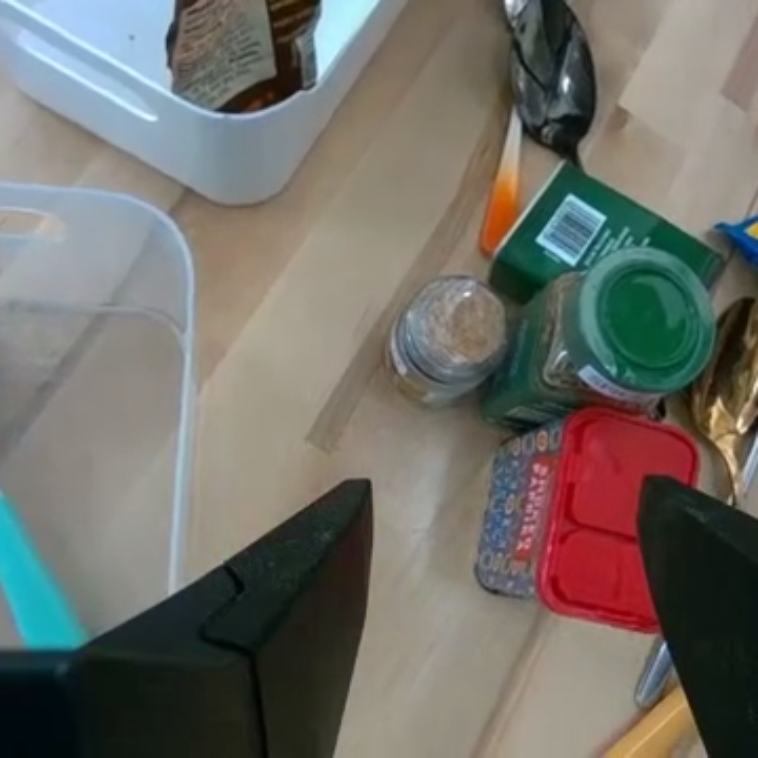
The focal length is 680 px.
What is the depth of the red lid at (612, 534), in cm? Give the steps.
Actual size ≈ 6.4 cm
Edge pixels: (593, 620), (638, 419)
Apparent size = √((638 − 593)² + (620 − 419)²) = 206 px
Distance = focal length × actual size ÷ apparent size = 680 × 6.4 ÷ 206 = 21.1 cm
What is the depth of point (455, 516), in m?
0.280
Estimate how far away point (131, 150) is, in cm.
27.0
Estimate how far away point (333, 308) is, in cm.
28.6
